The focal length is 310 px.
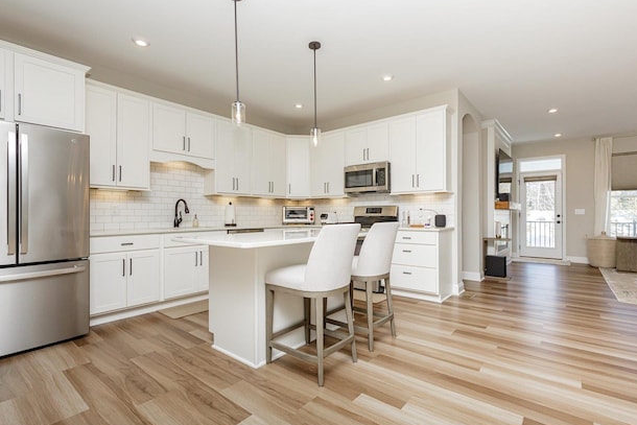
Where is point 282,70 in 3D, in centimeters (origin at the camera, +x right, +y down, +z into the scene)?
(-42, -167, 359)

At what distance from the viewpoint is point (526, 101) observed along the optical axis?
464cm

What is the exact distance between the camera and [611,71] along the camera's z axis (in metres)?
3.63

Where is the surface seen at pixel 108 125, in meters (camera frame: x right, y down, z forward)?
(-2.25, -0.93, 3.26)

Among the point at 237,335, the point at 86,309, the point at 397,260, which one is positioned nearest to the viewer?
the point at 237,335

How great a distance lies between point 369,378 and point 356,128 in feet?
12.0

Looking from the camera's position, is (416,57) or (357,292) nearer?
(416,57)

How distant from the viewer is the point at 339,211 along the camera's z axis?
538 centimetres

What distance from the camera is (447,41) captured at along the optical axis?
297 cm

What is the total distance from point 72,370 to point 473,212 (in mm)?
5155

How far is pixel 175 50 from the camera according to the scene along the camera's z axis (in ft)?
10.3

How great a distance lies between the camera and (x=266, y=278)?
7.15 ft

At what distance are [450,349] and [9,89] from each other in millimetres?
4183

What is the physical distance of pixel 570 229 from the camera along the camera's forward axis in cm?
705

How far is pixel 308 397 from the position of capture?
1802 mm

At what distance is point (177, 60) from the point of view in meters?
3.33

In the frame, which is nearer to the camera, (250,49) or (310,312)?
(310,312)

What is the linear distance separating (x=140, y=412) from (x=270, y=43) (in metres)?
3.11

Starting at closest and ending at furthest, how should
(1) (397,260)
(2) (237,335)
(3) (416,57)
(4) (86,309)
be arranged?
(2) (237,335) < (4) (86,309) < (3) (416,57) < (1) (397,260)

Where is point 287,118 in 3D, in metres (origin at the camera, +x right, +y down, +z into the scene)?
(-0.56, -1.69, 5.51)

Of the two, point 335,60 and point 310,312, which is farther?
point 335,60

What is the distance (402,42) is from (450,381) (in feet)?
9.61

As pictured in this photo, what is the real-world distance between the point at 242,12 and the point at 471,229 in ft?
14.3
